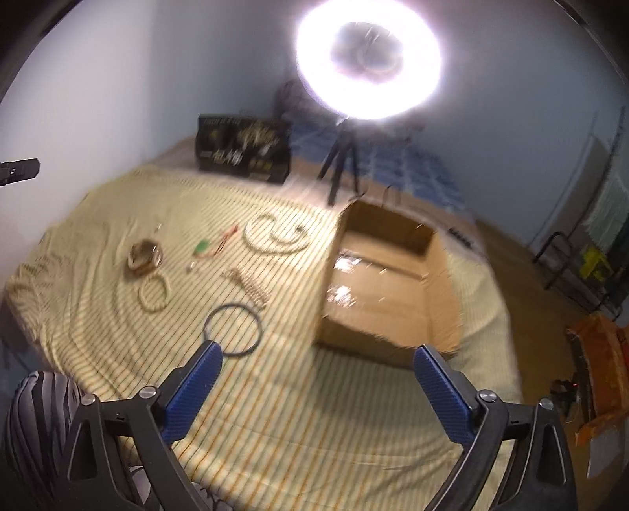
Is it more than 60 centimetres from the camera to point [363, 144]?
yes
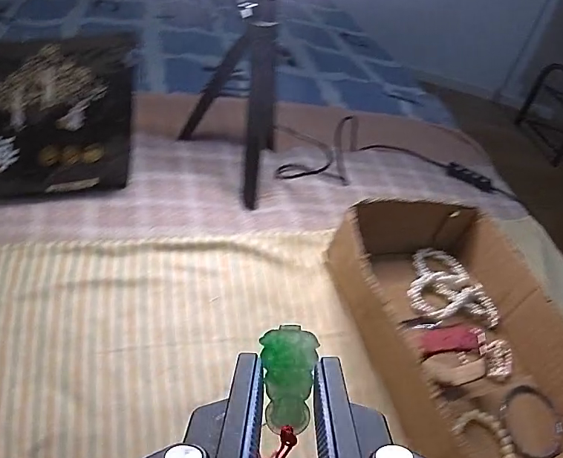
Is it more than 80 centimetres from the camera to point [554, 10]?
yes
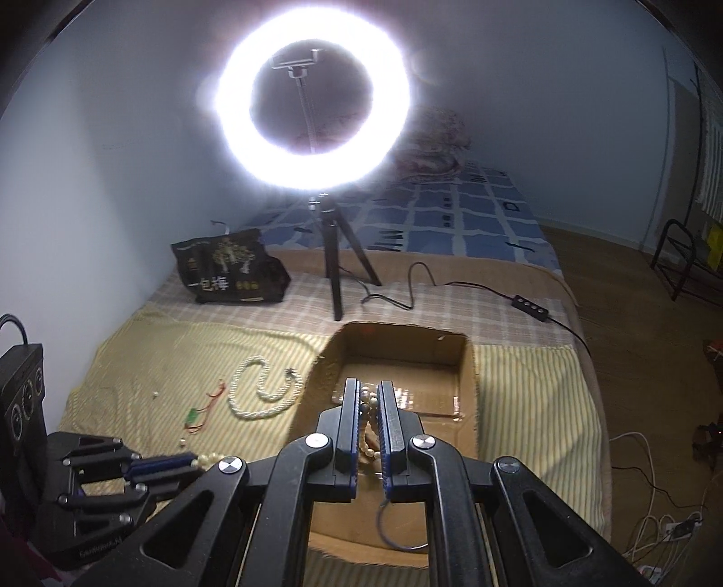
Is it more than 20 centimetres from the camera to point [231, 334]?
yes
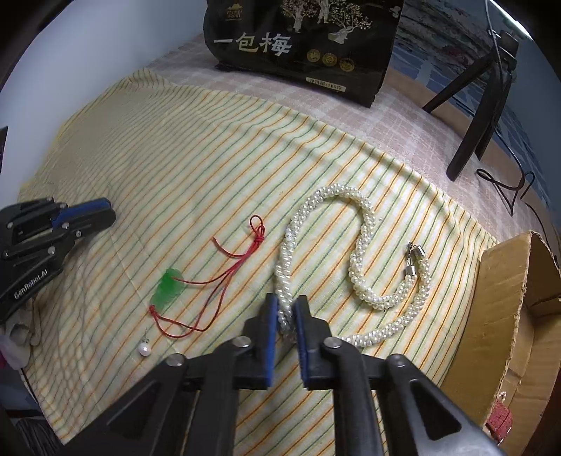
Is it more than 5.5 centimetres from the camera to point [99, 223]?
yes
